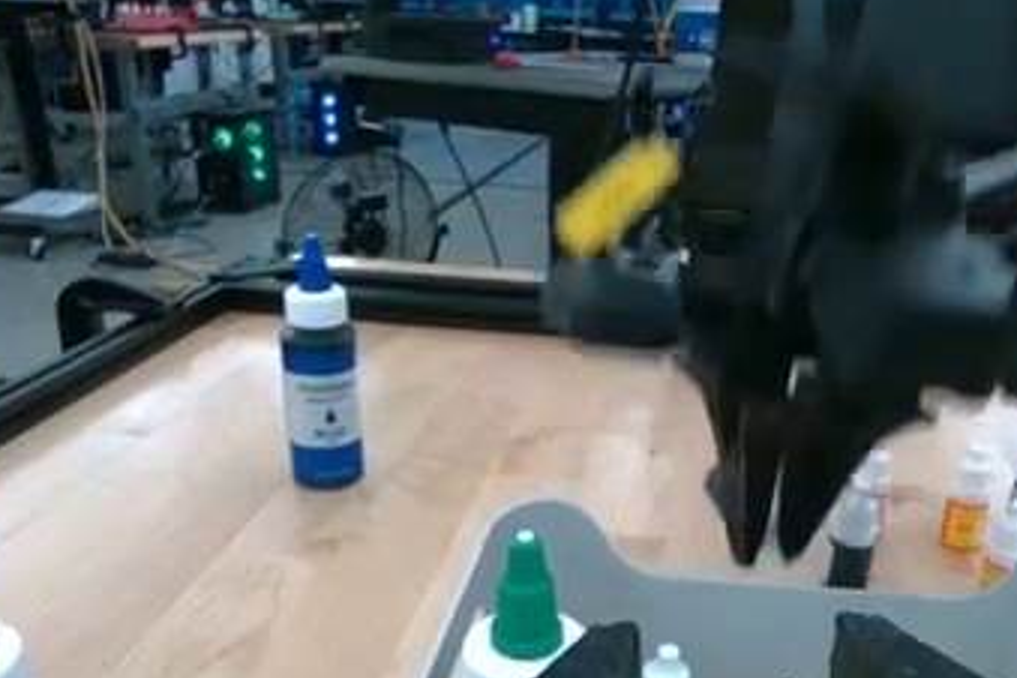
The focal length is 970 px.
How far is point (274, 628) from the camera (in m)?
0.36
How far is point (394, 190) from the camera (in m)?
3.41
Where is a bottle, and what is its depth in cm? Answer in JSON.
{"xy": [319, 337], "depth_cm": 43.1}
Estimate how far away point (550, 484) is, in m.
0.48
